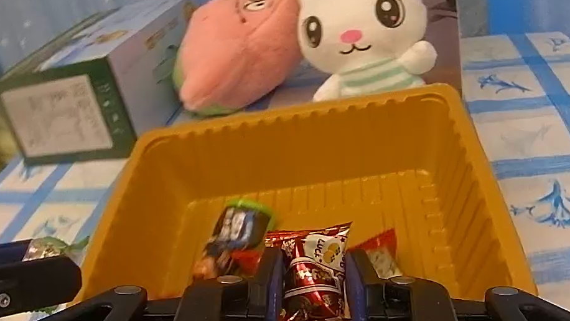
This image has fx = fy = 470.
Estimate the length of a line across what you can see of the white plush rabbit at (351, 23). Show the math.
True size ≈ 12.3 cm
Opposite edges: (297, 36), (425, 6)
Apparent size = √((425 - 297)² + (36 - 6)²) = 131 px
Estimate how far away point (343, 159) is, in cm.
38.5
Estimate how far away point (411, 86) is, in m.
0.402
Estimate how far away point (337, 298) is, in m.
0.129
